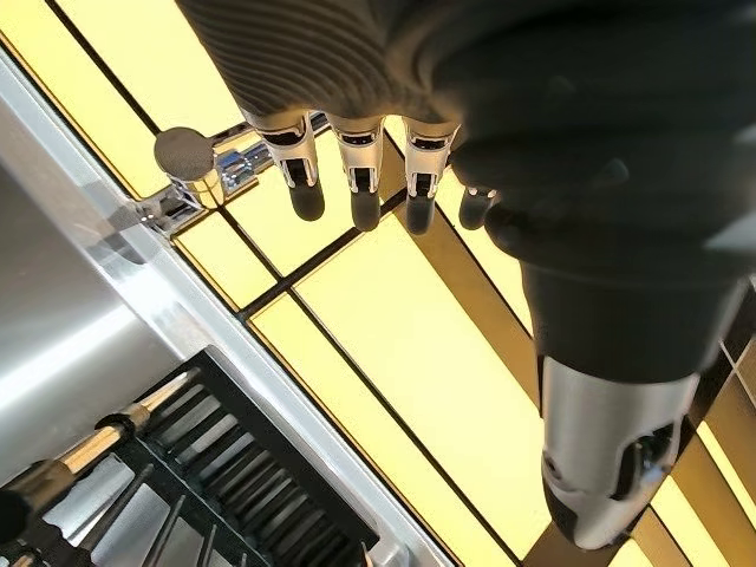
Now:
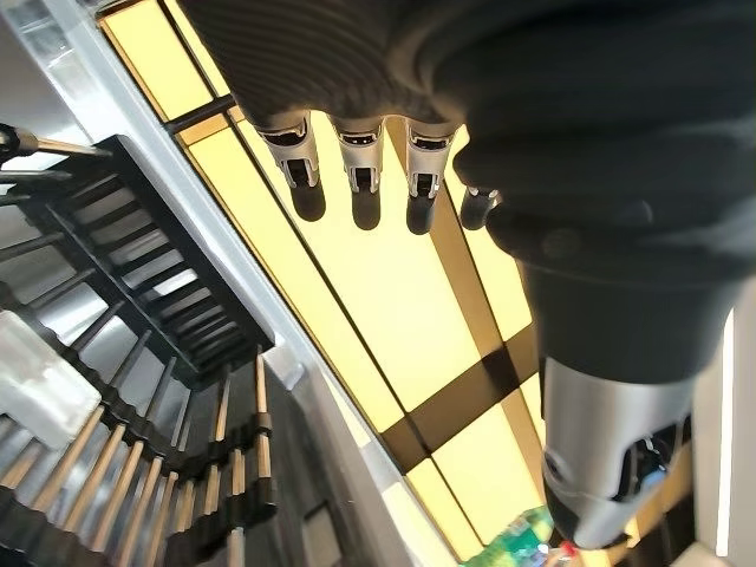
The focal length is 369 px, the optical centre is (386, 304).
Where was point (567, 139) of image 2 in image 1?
on the gripper
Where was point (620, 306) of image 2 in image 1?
on the gripper
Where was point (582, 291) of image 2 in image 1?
on the gripper
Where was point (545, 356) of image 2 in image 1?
on the gripper
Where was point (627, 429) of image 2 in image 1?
on the gripper
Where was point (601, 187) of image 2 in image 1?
on the gripper
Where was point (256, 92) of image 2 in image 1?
on the gripper
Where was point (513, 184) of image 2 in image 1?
on the gripper
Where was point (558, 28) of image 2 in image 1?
on the gripper
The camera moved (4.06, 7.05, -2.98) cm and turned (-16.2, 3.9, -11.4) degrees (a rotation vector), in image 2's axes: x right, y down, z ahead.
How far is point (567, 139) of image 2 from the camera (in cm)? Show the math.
Match in image 1: it moves with the camera, so can't triangulate
Depth: about 5.1 cm
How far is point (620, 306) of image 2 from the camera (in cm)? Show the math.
Match in image 1: it moves with the camera, so can't triangulate
Depth: about 5.9 cm
